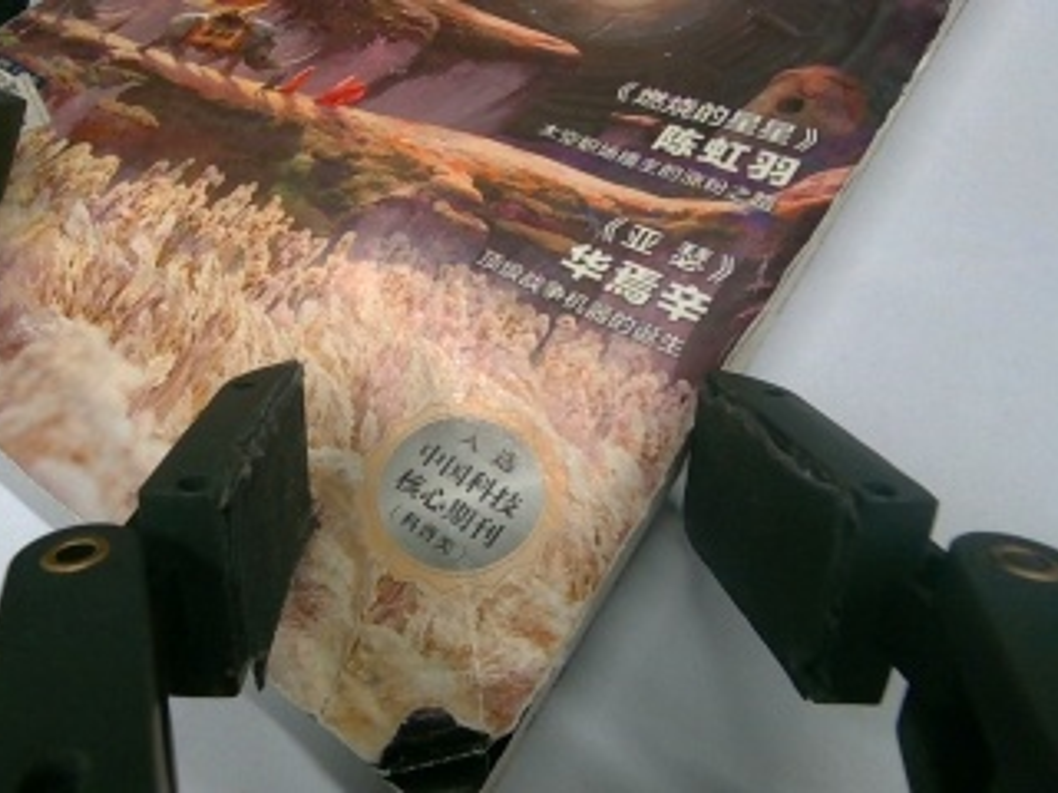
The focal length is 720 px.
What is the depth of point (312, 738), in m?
0.09
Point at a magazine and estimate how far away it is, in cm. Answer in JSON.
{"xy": [477, 203], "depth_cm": 11.6}
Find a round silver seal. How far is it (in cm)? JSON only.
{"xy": [461, 493], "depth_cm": 9.0}
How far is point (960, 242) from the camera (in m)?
0.13
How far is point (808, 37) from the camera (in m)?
0.13
